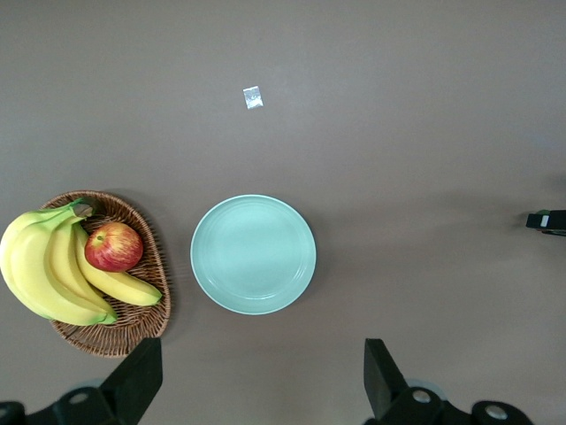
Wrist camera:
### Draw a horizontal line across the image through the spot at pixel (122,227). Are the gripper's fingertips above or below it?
below

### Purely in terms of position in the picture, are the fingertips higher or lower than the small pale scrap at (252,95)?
lower

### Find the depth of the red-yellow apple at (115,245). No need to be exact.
49 cm

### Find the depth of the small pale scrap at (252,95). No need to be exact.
52 cm

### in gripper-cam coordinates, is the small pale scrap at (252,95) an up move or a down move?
up

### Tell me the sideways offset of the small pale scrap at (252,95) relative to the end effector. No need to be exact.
left: 4 cm

